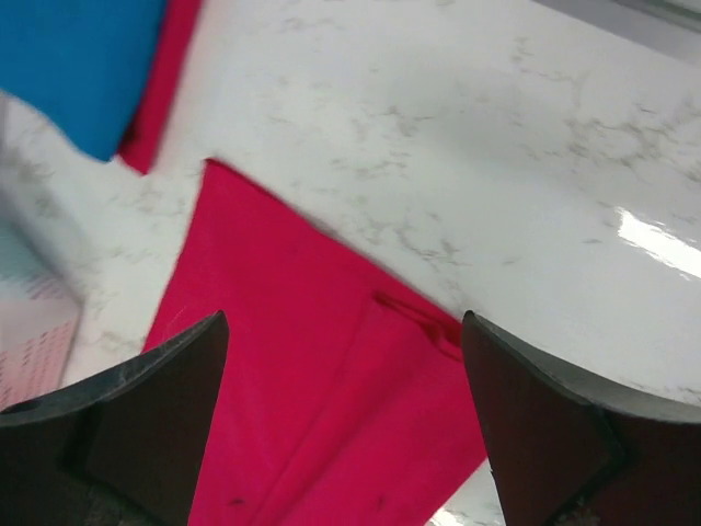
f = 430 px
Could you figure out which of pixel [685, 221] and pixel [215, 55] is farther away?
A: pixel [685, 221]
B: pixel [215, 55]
B
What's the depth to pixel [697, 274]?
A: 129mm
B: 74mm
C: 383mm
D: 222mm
D
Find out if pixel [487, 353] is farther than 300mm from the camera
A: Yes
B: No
B
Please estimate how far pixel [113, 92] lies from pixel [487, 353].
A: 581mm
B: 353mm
B
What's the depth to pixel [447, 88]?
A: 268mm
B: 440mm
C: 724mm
A
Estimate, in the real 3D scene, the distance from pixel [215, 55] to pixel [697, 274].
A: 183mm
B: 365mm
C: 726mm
B
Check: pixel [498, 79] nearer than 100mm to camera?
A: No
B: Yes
A
